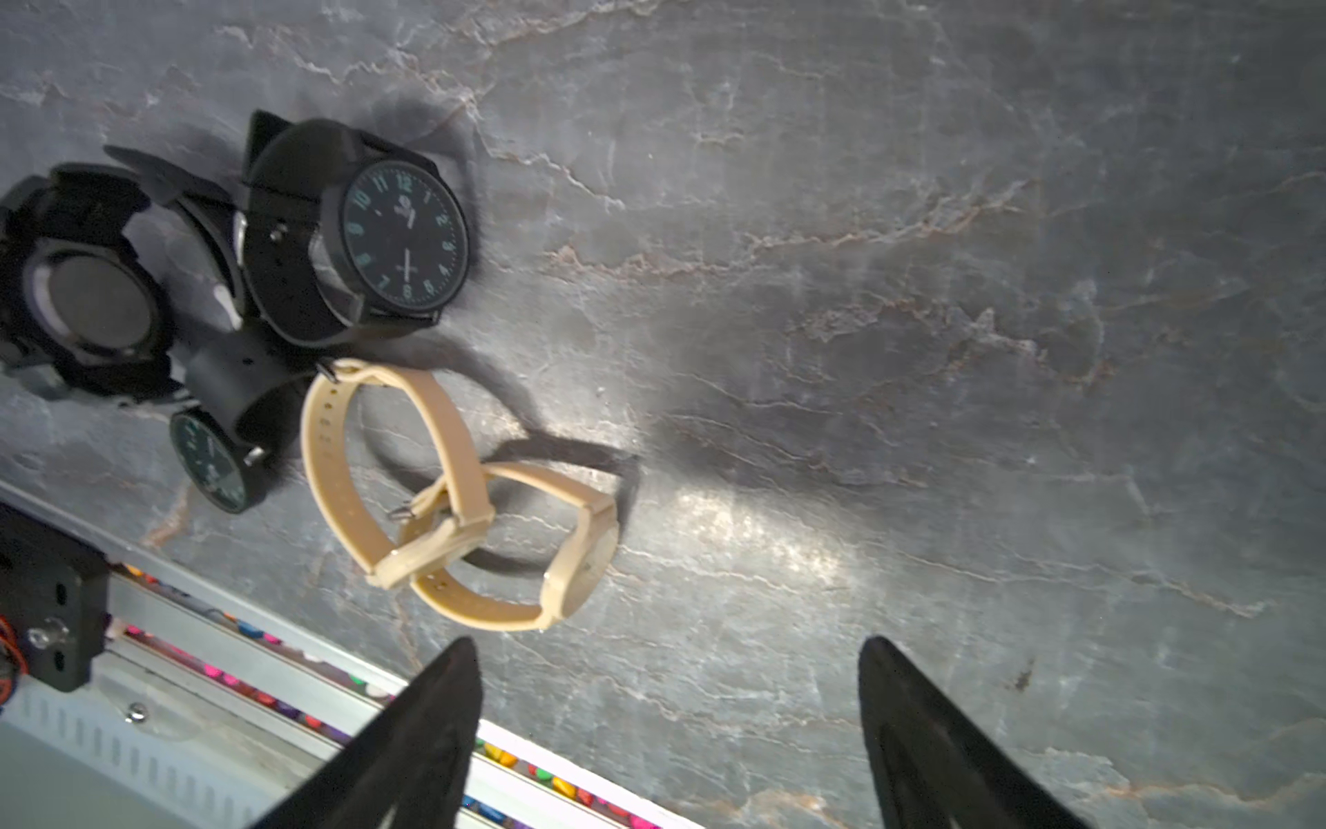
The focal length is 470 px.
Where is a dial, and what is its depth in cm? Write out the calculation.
Location: (402, 222)
Endpoints: (345, 245), (464, 227)
Span in pixels = √((464 − 345)² + (245 − 227)²) = 120 px
Physical span ≈ 3.5 cm
Depth = focal length × physical span / span in pixels = 470 × 3.5 / 120 = 13.7 cm
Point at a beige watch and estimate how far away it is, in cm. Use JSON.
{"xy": [430, 545], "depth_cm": 13.0}
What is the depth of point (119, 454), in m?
0.197
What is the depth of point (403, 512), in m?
0.175
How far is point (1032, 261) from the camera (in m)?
0.127
